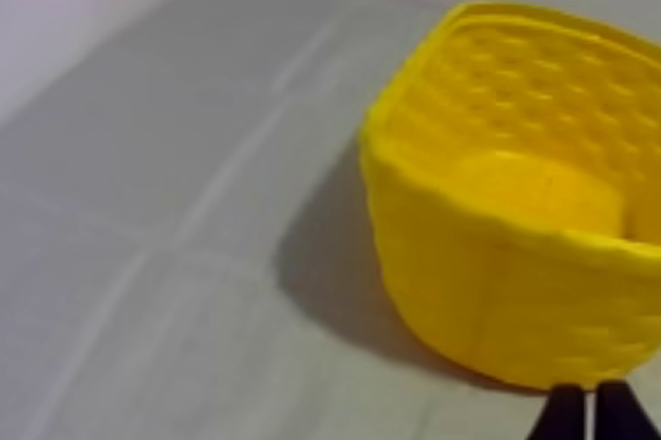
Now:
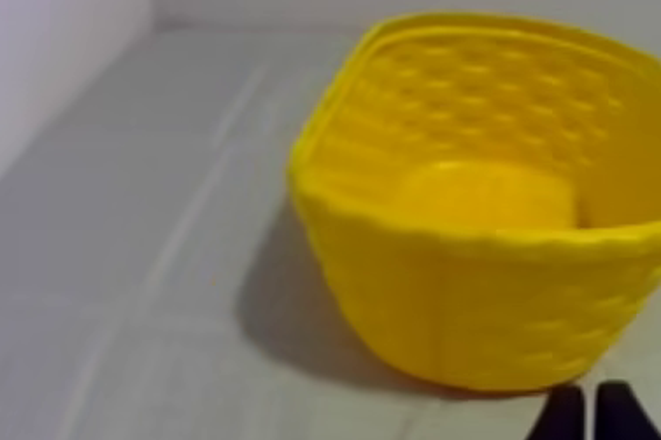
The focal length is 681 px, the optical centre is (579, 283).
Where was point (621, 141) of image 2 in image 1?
out of view
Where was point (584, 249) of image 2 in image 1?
[647, 263]
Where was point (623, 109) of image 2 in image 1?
out of view
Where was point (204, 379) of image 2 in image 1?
[230, 324]
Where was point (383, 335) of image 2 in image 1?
[423, 312]
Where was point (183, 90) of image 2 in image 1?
[247, 32]
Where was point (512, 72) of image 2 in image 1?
[586, 76]
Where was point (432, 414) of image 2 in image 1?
[456, 399]
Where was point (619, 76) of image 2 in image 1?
out of view
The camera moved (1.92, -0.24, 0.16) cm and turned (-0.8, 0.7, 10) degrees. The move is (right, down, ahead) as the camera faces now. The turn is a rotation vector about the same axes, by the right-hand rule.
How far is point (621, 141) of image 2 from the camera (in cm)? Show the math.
In image 1: out of view, so can't triangulate
Estimated depth ≈ 44.1 cm
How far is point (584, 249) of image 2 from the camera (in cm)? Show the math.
In image 1: (647, 263)
Lens distortion: small
Corrected for the turn = (647, 263) rotated by (0.8, -0.7, -10) degrees = (633, 243)
Parallax in x = 633 - 584 = 49 px
Pixels from centre = 633 - 579 = 54 px
Depth = (focal length · move right - pixels from centre · move ahead) / parallax = (681 · 1.92 - 54 · 0.16) / 49 = (1307.52 - 8.64) / 49 = 1298.88 / 49 = 26.5 cm
